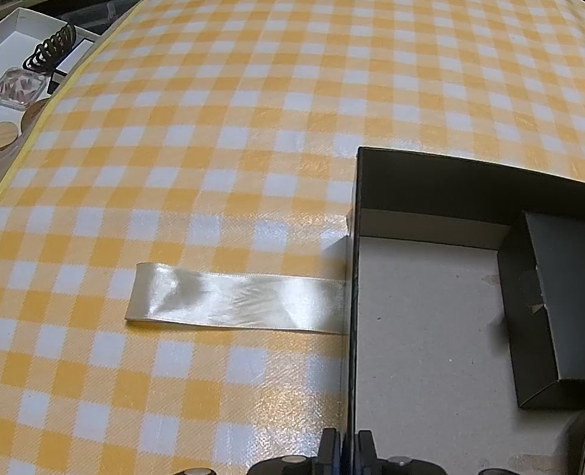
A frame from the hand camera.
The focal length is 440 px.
Question: depth of the spot at pixel x=216, y=108
A rough figure will do.
Answer: 32 cm

Question: Tell me how far into the scene the spot at pixel x=338, y=414 sits, measured from the camera. A rough figure will do.
Answer: 20 cm

Question: What distance separates the spot at pixel x=566, y=345 from the camera? A rough figure will do.
Answer: 17 cm

